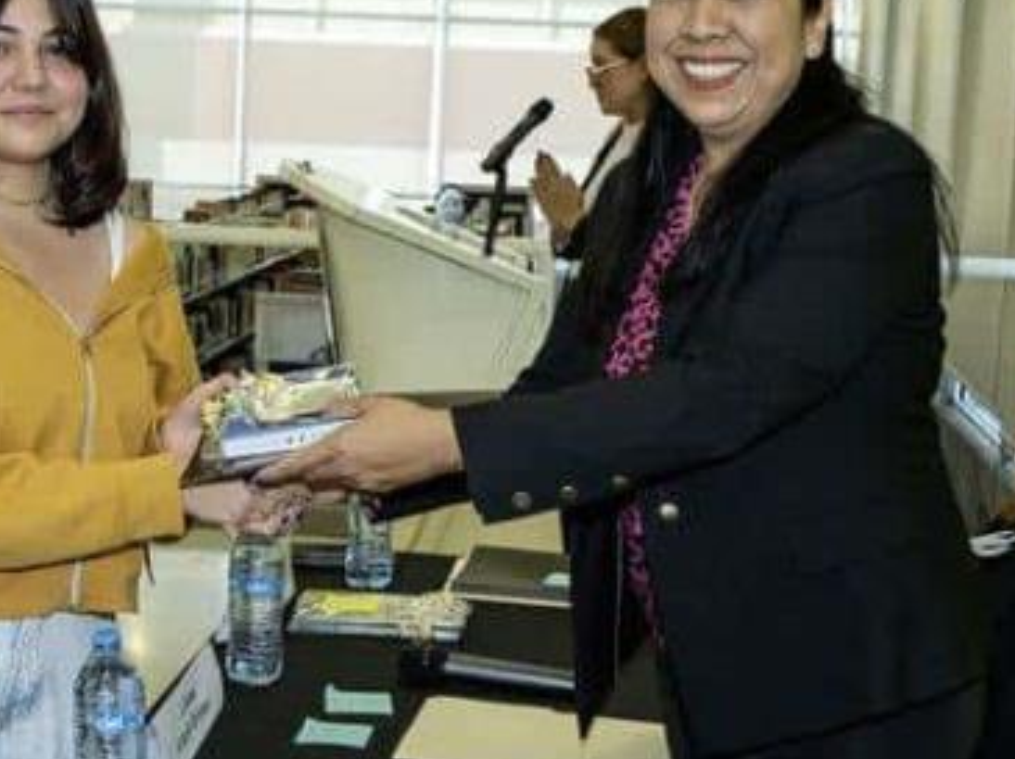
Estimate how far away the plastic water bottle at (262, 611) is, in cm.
236.5
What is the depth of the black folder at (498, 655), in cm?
246.9
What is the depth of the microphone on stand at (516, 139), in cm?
474.4
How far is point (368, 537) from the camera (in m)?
2.920
